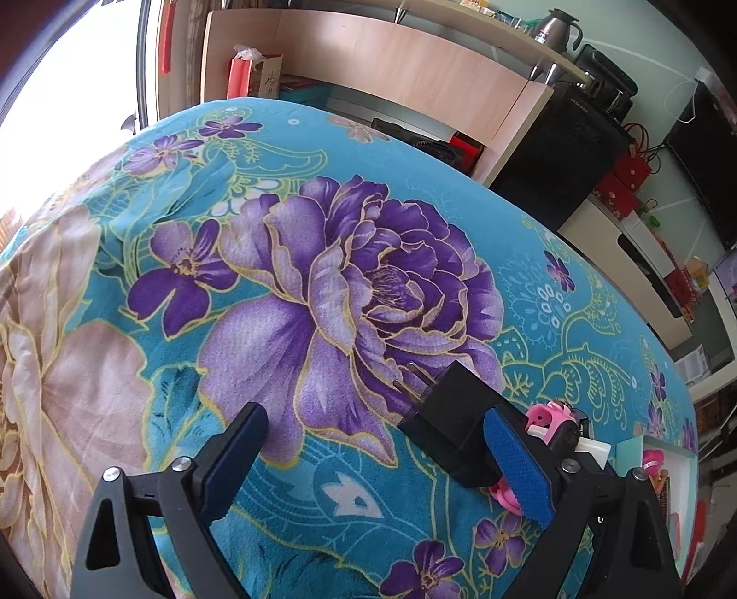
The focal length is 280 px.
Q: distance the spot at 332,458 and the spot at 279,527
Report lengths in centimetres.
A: That's roughly 4.0 centimetres.
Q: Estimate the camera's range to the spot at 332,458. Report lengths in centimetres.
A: About 11.4 centimetres from the camera.
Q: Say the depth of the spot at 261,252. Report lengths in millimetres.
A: Its depth is about 150 millimetres.
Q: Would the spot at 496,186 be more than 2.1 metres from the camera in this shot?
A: No.
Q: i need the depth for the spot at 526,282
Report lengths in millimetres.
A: It's 210 millimetres away.
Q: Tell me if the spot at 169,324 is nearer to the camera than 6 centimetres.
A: No.
